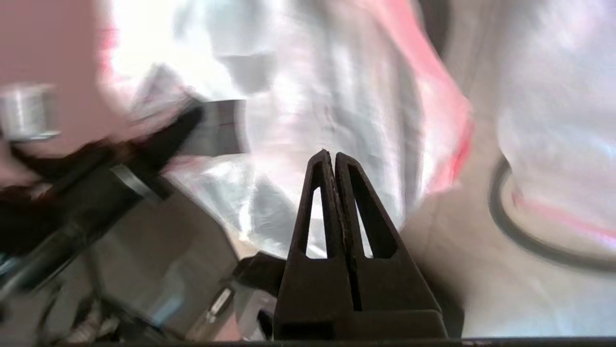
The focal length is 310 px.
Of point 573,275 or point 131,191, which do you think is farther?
point 573,275

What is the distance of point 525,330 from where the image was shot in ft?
2.03

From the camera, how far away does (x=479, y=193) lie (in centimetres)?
45.0

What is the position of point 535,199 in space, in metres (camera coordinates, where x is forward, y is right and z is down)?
(0.334, 0.244, 0.027)

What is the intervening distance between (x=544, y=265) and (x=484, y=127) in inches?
10.88

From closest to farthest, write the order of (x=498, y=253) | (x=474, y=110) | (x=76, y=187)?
(x=76, y=187) < (x=474, y=110) < (x=498, y=253)

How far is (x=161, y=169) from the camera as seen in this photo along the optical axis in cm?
28.3

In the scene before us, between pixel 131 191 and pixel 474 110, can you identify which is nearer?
pixel 131 191

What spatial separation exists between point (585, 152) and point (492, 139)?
127 millimetres

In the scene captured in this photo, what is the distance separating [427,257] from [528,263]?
0.17 meters

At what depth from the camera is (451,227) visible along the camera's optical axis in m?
0.53

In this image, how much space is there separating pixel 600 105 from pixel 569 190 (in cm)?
9.1

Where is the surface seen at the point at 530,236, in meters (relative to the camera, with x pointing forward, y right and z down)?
(0.465, 0.331, 0.093)

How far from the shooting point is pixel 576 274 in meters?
0.47

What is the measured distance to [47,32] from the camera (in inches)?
19.14

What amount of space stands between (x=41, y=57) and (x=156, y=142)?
0.39 meters

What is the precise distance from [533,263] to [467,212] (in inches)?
5.64

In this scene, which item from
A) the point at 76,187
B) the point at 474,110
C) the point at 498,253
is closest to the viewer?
the point at 76,187

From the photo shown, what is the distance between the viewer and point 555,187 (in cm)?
30.8

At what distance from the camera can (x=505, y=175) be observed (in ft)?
1.34

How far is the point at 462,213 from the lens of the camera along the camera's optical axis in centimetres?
49.0

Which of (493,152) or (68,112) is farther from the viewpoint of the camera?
(68,112)

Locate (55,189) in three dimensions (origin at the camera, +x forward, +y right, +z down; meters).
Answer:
(0.248, -0.206, 0.012)
